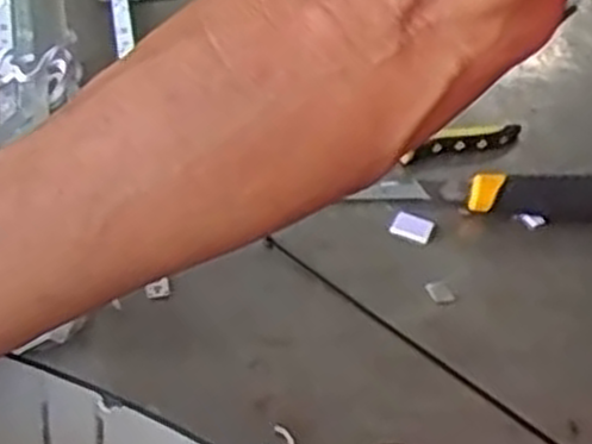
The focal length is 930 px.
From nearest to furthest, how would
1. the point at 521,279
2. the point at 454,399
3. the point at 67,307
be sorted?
the point at 67,307 < the point at 454,399 < the point at 521,279

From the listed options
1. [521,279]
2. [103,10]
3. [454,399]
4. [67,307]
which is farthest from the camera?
[103,10]

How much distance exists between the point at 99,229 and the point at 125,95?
4.5 centimetres

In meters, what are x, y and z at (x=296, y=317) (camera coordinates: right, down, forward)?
(-0.001, 0.057, 0.574)

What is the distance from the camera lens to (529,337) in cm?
59.6

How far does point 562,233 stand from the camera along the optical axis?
0.671m

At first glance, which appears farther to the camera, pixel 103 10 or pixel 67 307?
pixel 103 10

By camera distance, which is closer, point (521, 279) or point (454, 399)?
point (454, 399)

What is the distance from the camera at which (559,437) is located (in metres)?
0.543

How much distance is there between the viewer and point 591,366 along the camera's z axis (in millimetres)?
582

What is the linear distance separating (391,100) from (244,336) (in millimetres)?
278

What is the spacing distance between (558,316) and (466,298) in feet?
0.179

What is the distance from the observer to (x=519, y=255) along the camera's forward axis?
653 mm

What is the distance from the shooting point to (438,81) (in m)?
0.305

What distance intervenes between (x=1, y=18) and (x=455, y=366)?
480 mm

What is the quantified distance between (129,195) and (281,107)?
0.057 meters

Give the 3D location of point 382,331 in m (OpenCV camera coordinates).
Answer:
(0.050, 0.065, 0.579)

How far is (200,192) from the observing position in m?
0.300

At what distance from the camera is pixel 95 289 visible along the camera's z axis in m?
0.313

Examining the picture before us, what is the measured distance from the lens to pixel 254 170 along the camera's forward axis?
299 mm

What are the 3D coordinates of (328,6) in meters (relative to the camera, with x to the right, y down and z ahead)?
(0.010, -0.068, 0.298)

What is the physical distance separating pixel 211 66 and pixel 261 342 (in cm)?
28.1
